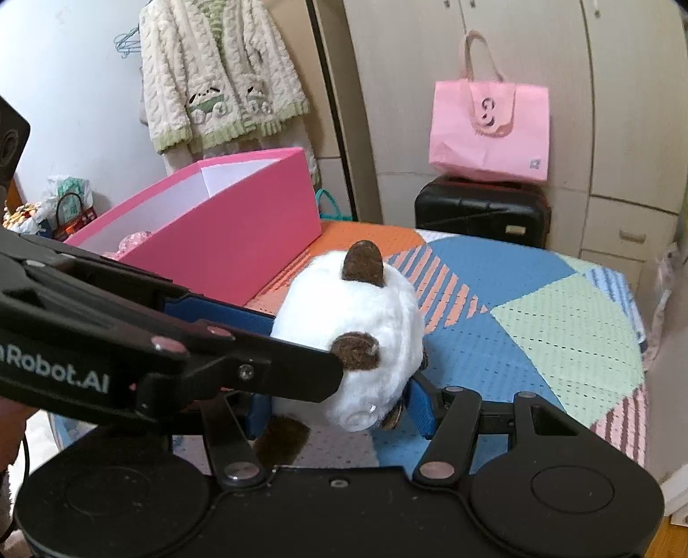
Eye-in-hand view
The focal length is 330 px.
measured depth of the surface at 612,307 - 22.4 centimeters
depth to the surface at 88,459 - 4.6 centimeters
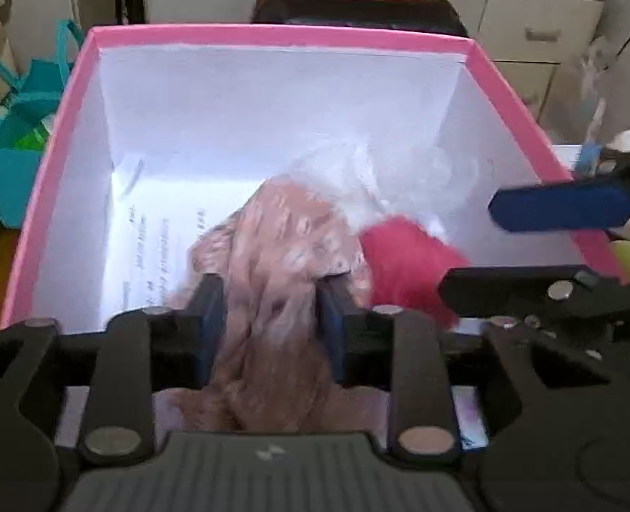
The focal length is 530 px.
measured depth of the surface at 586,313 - 12.3 centimeters
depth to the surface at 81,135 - 21.5 centimeters
